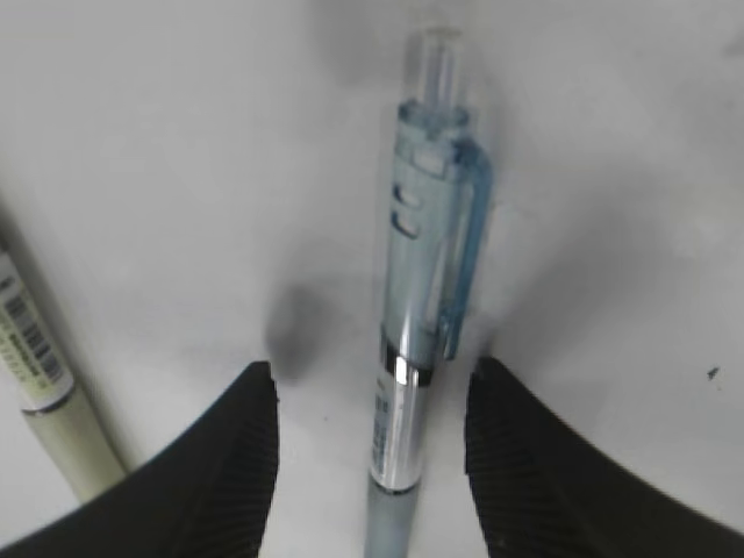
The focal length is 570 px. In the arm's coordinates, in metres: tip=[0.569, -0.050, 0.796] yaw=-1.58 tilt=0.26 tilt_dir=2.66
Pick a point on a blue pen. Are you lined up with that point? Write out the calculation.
Blue pen: at (417, 372)
Where the gripper would land: (368, 376)
Offset right in the picture ≈ 0.010 m
Offset up in the picture ≈ 0.009 m
Picture right, in the arm's axes = (cos(yaw), sin(yaw)) = (cos(-1.58), sin(-1.58)) = (-0.009, -1.000)
Picture up, in the arm's axes = (-sin(yaw), cos(yaw)) = (1.000, -0.009)
Move = offset right · picture right + offset up · picture up = 0.010 · (-0.009, -1.000) + 0.009 · (1.000, -0.009) = (0.009, -0.010) m
New position = tip + move = (0.569, -0.050) + (0.009, -0.010) = (0.578, -0.060) m
Distance to move = √(0.009² + (-0.010)²) = 0.013 m
Lined up (within 0.02 m)? 0.013 < 0.02, so yes
